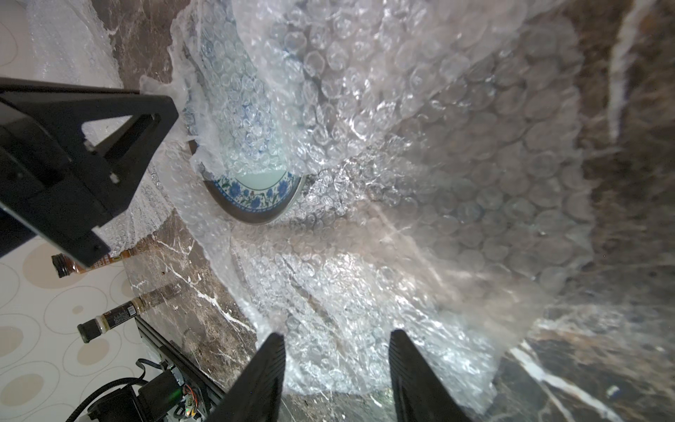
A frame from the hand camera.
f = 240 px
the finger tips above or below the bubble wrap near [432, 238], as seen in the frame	below
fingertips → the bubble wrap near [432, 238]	0.069 metres
